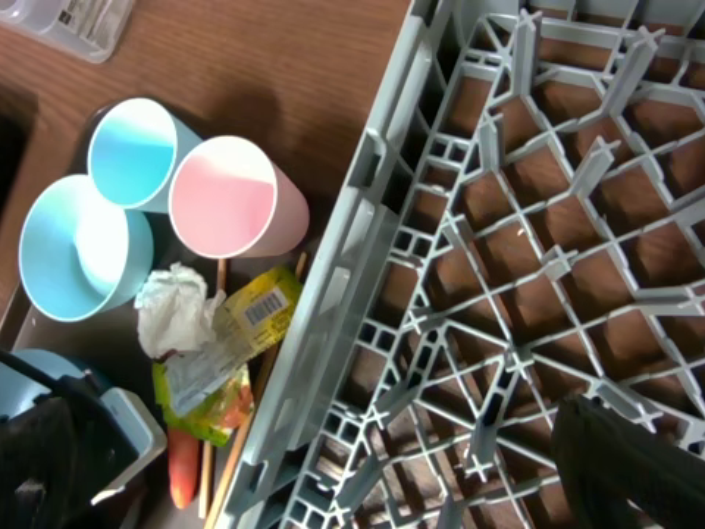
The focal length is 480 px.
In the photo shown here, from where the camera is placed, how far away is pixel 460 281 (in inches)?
12.69

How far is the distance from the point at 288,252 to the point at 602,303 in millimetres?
212

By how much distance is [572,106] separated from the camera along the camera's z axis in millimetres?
312

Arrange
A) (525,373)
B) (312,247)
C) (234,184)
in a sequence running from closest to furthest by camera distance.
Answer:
(525,373) → (234,184) → (312,247)

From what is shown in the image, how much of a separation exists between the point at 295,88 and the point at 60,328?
0.305 meters

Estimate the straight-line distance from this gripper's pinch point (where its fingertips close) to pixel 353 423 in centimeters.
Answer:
25.3

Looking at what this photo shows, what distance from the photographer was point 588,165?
24.7 cm

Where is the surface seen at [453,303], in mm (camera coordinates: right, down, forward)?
(66, 26, 322)

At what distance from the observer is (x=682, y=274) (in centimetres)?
28.6

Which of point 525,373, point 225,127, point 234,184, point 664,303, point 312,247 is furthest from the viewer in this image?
point 225,127

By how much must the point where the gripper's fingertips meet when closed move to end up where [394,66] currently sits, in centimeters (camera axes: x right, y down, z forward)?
(2.9, -13.7, 15.4)

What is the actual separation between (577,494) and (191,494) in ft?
1.137

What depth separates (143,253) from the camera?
0.371 m

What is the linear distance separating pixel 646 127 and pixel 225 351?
0.301m

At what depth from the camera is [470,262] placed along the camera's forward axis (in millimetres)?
312

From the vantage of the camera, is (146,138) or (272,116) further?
(272,116)

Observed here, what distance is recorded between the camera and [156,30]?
0.423 meters

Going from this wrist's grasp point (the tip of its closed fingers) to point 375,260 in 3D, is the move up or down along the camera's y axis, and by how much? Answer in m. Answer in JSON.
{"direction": "up", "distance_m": 0.037}

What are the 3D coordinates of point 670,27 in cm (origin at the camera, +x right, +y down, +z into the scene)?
(18.6, -14.0, 29.2)

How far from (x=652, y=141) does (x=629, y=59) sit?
3.02 inches

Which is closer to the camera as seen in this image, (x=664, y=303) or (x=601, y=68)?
(x=664, y=303)

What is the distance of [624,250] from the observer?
0.969 ft

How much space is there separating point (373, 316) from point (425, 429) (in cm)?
8.2

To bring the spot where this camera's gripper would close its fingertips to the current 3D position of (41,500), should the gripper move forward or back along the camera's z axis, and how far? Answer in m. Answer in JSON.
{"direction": "back", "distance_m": 0.019}

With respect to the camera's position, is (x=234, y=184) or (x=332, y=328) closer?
(x=332, y=328)

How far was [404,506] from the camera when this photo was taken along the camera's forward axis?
32.3cm

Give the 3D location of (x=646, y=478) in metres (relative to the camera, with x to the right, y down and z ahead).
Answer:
(0.041, 0.030, 0.069)
